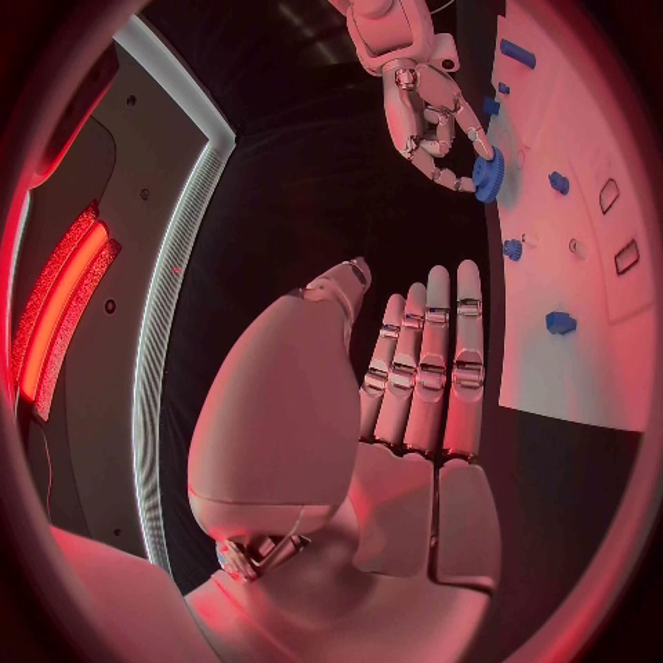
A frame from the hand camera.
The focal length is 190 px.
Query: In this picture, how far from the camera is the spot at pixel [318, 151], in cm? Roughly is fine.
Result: 85
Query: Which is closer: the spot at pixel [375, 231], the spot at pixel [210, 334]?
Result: spot at pixel [375, 231]
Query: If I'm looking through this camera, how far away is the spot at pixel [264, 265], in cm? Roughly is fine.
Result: 83
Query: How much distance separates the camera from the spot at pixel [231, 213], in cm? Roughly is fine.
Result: 104
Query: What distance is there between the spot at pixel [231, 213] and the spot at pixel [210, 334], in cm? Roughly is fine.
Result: 66
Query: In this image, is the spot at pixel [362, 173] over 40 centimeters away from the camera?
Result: Yep.
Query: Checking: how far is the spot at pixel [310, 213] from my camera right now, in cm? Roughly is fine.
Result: 78
